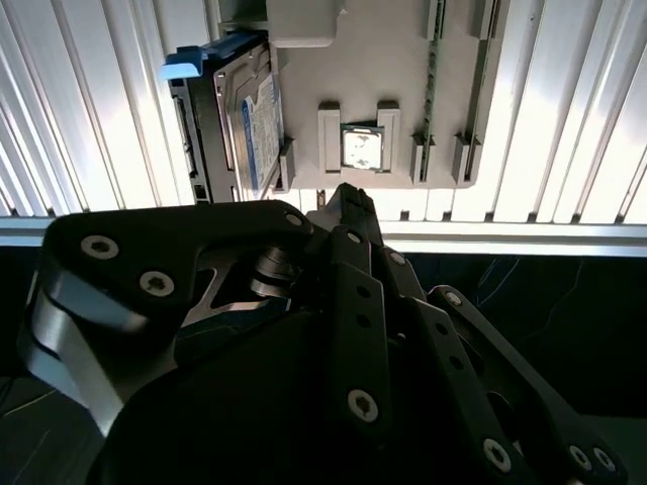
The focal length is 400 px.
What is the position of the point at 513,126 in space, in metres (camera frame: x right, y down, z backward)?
(0.159, -0.095, -0.331)

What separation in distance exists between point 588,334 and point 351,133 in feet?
5.596

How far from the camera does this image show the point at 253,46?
23.8 cm

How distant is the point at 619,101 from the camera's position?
0.315m

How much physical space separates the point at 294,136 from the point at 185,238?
0.883ft

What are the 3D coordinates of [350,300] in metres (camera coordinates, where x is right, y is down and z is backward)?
(0.006, 0.013, -0.090)

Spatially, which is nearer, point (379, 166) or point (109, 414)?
point (109, 414)

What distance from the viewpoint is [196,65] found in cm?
16.5

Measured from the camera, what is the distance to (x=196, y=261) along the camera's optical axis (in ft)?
0.271

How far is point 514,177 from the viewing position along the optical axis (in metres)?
0.355

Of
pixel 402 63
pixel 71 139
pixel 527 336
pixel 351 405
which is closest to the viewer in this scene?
pixel 351 405

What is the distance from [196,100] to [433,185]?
23.5 cm

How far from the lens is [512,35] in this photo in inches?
11.59

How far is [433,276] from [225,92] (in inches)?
53.62

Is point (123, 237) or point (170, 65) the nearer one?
point (123, 237)

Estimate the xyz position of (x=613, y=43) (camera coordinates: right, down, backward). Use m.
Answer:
(0.216, -0.146, -0.294)

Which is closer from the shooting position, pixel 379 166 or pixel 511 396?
pixel 511 396

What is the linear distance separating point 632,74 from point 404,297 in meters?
0.326

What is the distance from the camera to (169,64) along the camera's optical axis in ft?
0.538

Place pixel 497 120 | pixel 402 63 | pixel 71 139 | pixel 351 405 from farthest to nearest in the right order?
1. pixel 71 139
2. pixel 497 120
3. pixel 402 63
4. pixel 351 405

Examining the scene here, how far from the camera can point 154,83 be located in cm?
33.0

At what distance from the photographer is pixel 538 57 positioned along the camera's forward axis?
301mm

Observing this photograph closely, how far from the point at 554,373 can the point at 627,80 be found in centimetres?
174.6
